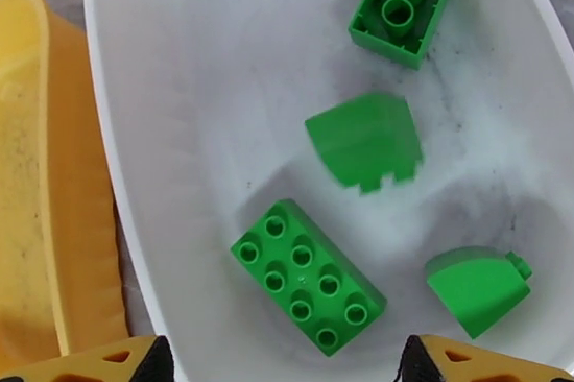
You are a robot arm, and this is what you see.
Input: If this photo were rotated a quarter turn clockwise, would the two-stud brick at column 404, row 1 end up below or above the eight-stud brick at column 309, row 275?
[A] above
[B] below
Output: B
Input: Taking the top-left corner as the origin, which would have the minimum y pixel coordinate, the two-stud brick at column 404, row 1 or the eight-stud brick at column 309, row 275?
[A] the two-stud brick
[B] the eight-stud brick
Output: A
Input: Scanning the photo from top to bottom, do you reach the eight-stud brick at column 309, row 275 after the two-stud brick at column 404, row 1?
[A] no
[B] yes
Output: B
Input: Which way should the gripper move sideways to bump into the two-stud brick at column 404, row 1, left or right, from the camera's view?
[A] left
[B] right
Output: B
